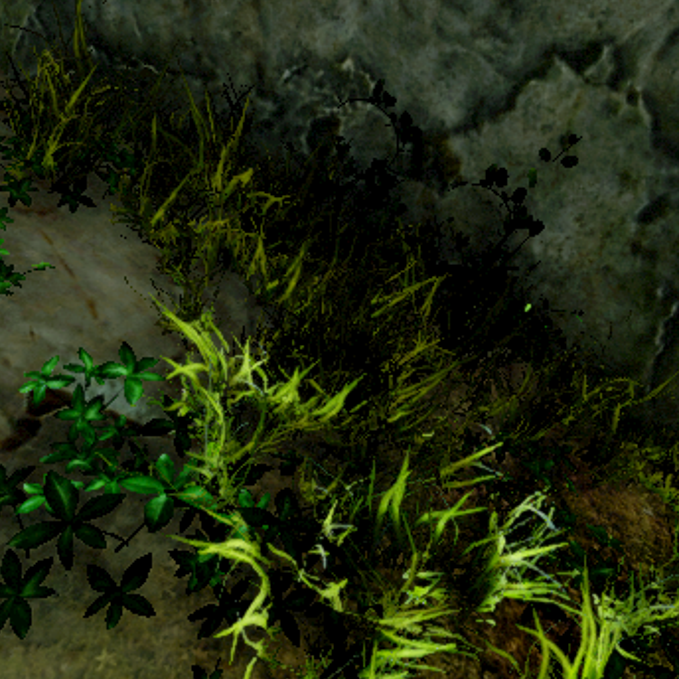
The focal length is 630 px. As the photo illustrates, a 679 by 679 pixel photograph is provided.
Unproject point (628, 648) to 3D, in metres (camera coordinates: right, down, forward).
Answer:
(0.87, 0.93, 1.84)

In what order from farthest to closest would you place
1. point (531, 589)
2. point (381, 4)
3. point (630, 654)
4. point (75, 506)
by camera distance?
point (381, 4), point (531, 589), point (630, 654), point (75, 506)

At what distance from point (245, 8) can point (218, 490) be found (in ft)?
6.90

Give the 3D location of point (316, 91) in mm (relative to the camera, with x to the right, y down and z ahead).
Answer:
(-92, -1140, 2900)

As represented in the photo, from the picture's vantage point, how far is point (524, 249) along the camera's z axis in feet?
9.15

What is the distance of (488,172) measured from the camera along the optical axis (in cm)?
256

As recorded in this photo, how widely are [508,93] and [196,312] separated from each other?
1.60 metres

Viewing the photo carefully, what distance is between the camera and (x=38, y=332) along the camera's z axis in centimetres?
211

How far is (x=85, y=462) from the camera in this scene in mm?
1816

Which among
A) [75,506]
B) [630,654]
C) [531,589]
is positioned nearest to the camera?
[75,506]

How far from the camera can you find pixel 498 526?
6.86 ft

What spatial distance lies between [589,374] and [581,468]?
450mm

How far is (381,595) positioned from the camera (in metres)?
1.80

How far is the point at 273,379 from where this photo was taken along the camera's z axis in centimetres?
225

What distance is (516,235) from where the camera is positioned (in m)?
2.79

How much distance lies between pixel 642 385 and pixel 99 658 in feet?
7.08

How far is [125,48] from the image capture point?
9.51 ft

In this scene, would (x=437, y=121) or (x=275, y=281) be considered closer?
(x=275, y=281)

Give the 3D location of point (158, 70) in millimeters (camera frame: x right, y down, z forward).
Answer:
(-806, -1228, 2937)

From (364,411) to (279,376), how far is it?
316 mm

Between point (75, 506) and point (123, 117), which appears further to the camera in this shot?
point (123, 117)

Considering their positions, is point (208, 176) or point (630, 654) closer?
point (630, 654)

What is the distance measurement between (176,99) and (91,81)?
1.19 feet
